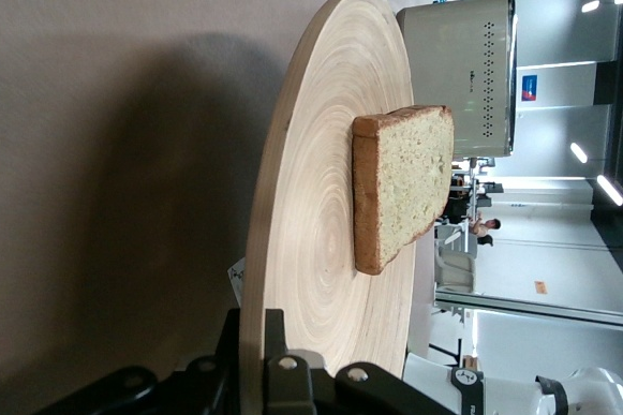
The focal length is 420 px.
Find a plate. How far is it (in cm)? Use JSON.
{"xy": [323, 161], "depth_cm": 23.4}
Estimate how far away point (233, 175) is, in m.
0.25
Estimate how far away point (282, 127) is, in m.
0.15
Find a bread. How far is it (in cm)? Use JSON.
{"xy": [403, 182], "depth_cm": 29.2}
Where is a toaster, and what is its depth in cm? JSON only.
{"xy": [466, 75], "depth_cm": 61.4}
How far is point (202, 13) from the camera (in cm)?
21.8
